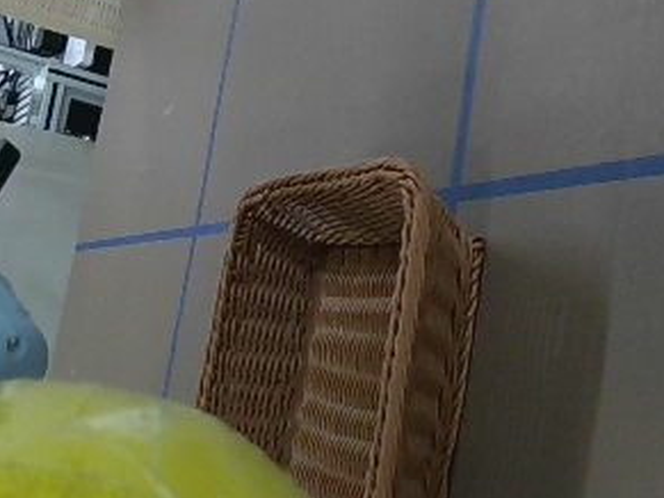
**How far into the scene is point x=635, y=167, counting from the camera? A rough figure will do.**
53 centimeters

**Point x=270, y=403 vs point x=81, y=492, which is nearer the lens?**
Point x=81, y=492

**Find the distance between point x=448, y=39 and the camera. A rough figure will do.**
70 centimeters

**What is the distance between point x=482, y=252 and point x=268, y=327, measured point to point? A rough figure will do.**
20 centimeters

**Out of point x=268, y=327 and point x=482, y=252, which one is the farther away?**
Point x=268, y=327

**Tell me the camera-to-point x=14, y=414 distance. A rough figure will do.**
13 centimeters

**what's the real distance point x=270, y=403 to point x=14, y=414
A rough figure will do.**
62 centimeters

